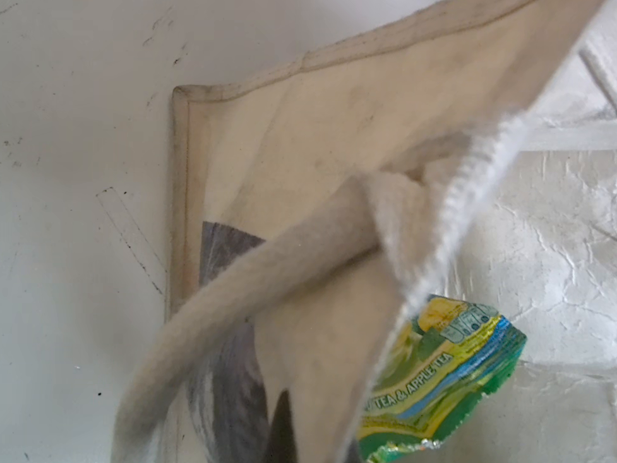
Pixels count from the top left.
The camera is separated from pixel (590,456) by 27.6 centimetres.
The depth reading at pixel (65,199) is 27.0 centimetres.
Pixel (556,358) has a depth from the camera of 29.0 centimetres.
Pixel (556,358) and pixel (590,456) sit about 5.4 centimetres from each other.
